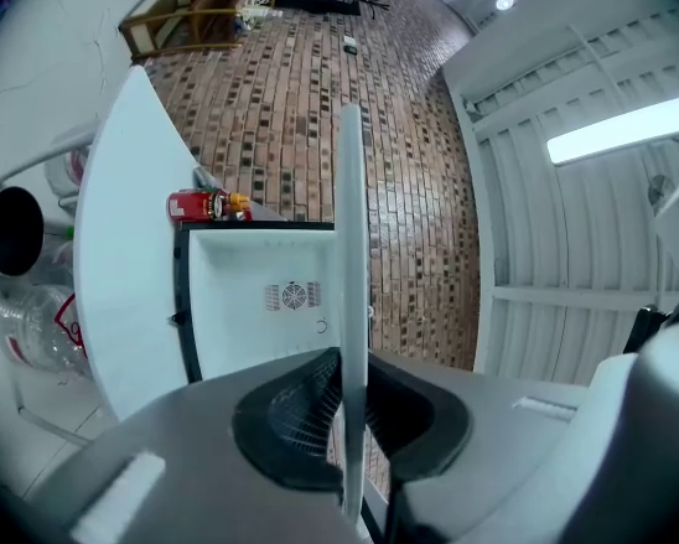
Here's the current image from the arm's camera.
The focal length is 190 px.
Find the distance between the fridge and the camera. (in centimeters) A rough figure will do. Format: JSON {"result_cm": 61}
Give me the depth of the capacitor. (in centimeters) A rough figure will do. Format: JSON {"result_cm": null}
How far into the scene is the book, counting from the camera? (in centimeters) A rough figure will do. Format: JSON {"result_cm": null}
